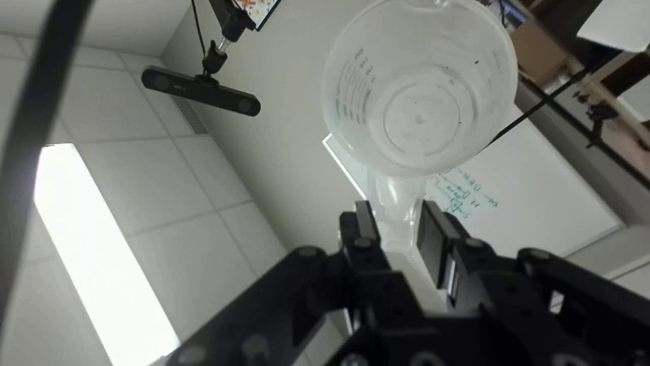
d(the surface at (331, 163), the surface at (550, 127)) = 1.39 meters.
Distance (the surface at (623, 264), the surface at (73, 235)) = 2.78 meters.
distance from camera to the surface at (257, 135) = 3.00 meters.
